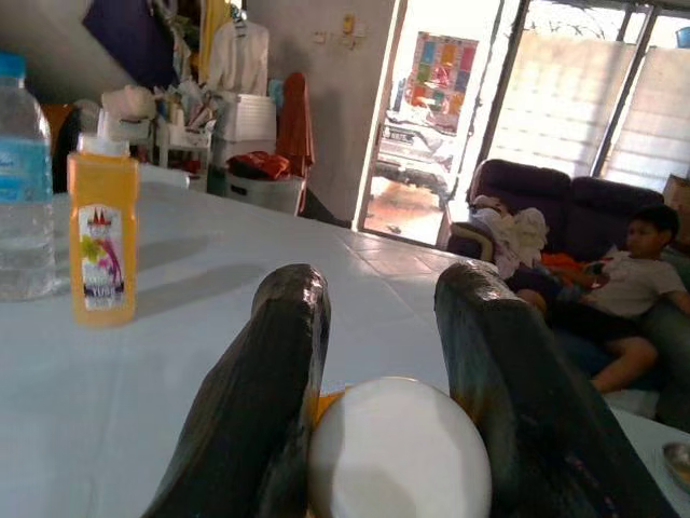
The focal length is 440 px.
Check whether the camera can see a white-capped orange bottle. Return a boolean.
true
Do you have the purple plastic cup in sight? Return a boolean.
false
Point (79,205) is how far from the camera (inches)?
14 in
